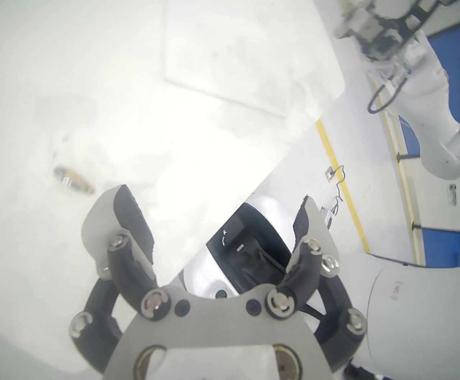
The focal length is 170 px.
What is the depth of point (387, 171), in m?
2.410
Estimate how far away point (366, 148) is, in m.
2.049
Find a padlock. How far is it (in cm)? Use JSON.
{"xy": [73, 179], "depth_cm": 21.4}
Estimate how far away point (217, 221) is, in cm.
32.6
